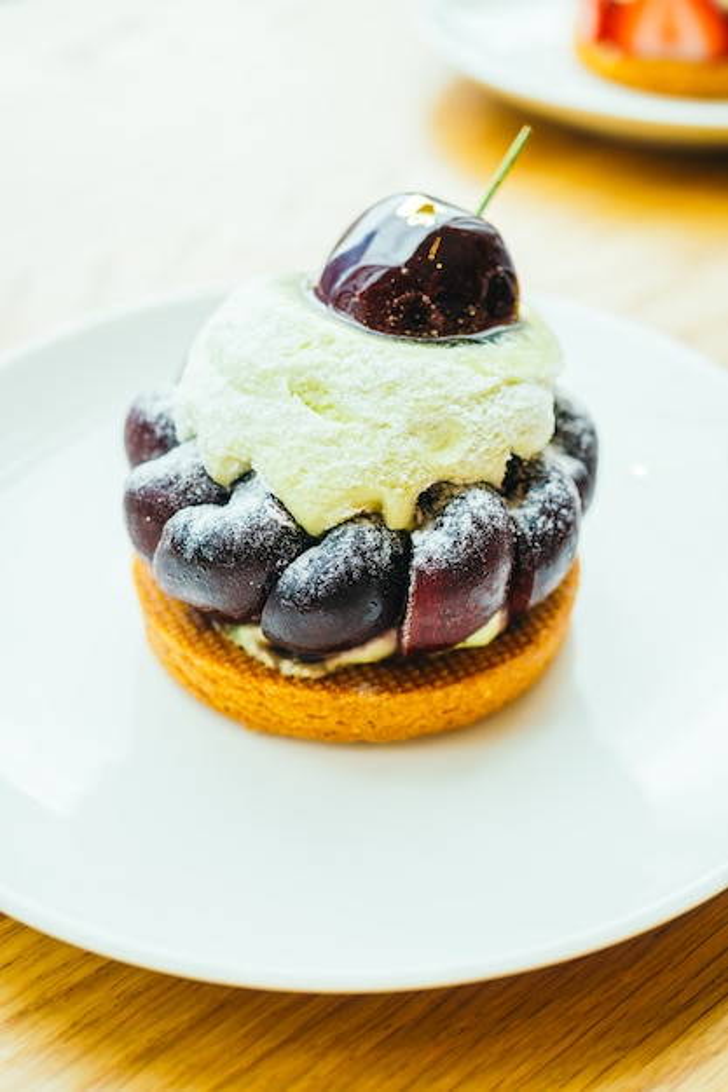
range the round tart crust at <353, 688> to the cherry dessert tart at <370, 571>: 2.2 centimeters.
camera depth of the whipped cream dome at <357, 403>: 30.9 centimeters.
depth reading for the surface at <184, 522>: 30.6 centimeters.
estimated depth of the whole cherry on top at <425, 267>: 31.4 centimeters.
